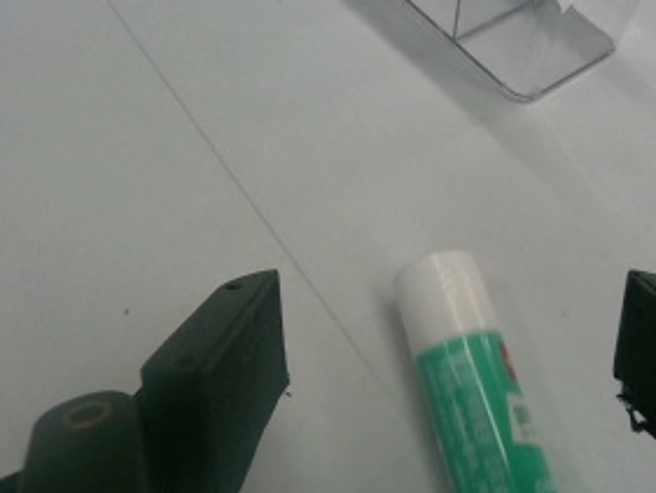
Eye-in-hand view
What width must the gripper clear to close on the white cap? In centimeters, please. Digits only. 2.3
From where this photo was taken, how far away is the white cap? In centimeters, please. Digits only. 13.4
